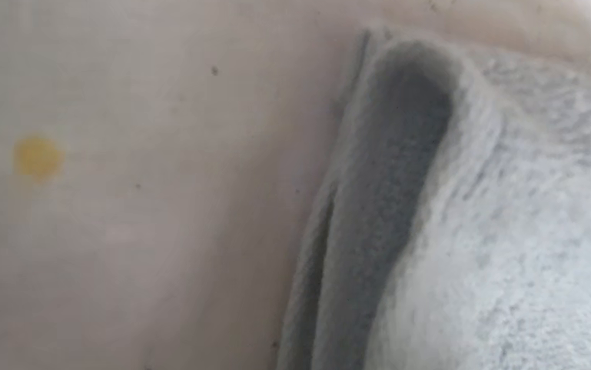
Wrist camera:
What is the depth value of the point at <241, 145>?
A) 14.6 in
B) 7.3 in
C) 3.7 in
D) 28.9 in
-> C
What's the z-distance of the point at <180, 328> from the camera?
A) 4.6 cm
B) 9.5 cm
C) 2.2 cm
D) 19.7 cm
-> B
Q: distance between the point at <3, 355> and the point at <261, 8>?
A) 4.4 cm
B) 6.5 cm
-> B
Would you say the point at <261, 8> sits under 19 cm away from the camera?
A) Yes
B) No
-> A
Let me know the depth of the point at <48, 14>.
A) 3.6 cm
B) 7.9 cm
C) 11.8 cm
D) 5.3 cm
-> B
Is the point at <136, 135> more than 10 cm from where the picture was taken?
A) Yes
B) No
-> B
